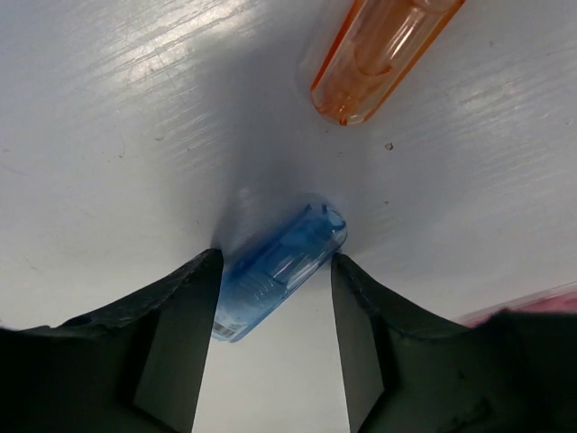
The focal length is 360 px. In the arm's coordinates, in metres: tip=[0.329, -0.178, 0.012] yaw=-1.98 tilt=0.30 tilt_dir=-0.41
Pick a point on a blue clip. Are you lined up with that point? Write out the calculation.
Blue clip: at (293, 257)
Where the gripper would land: (274, 259)
Offset right in the picture ≈ 0.008 m
Offset up in the picture ≈ 0.011 m
Picture right, in the arm's axes = (cos(yaw), sin(yaw)) = (cos(-1.98), sin(-1.98)) = (-0.398, -0.917)
Picture up, in the arm's axes = (-sin(yaw), cos(yaw)) = (0.917, -0.398)
Move = offset right · picture right + offset up · picture up = 0.008 · (-0.398, -0.917) + 0.011 · (0.917, -0.398) = (0.007, -0.012) m
New position = tip + move = (0.329, -0.178) + (0.007, -0.012) = (0.336, -0.190) m
Distance to move = √(0.007² + (-0.012)²) = 0.014 m
Lined up (within 0.02 m)? 0.014 < 0.02, so yes
